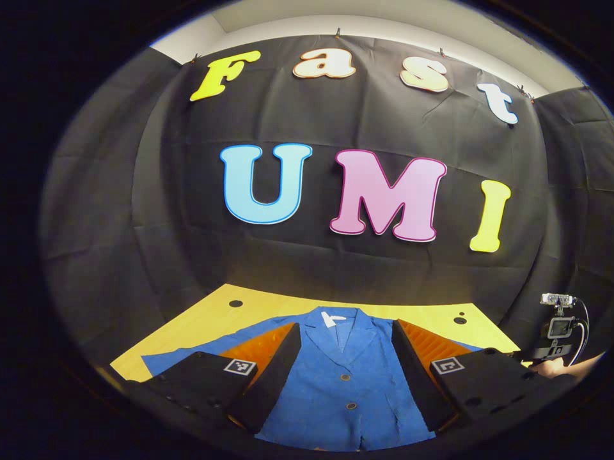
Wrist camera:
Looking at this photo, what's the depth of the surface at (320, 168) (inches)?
The distance from the camera to the surface at (320, 168) is 24.9 in.

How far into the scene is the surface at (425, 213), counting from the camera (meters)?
The surface at (425, 213) lies at roughly 0.572 m from the camera.

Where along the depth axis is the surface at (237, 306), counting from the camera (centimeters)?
Looking through the camera, the surface at (237, 306) is about 66.5 cm away.

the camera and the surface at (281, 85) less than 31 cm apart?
no

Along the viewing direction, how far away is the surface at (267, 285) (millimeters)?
The range from the camera to the surface at (267, 285) is 773 mm.

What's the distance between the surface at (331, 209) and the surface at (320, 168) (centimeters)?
The estimated distance from the surface at (320, 168) to the surface at (331, 209) is 15.7 cm.

